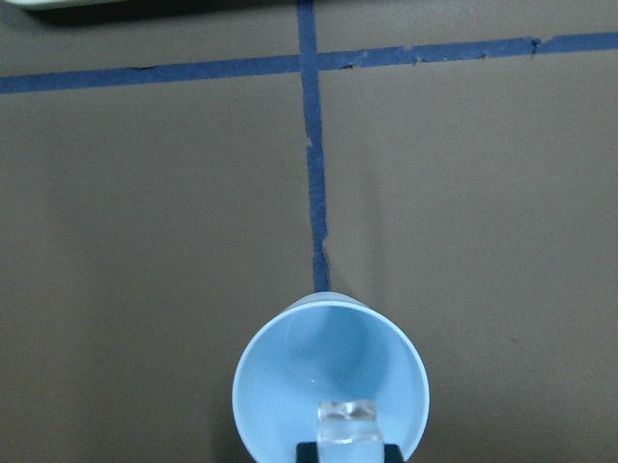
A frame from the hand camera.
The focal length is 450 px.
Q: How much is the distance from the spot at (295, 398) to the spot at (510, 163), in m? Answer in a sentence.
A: The segment joining the spot at (295, 398) and the spot at (510, 163) has a length of 0.172 m.
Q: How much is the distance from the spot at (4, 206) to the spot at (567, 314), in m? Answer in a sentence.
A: The segment joining the spot at (4, 206) and the spot at (567, 314) has a length of 0.329 m.
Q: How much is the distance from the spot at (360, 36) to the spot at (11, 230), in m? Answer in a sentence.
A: The segment joining the spot at (360, 36) and the spot at (11, 230) has a length of 0.229 m.
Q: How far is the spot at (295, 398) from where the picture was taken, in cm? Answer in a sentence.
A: Measured from the camera, the spot at (295, 398) is 22.3 cm away.
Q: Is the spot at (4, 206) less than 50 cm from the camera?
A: Yes.
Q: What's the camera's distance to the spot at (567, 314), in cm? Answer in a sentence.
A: The camera is separated from the spot at (567, 314) by 25.2 cm.
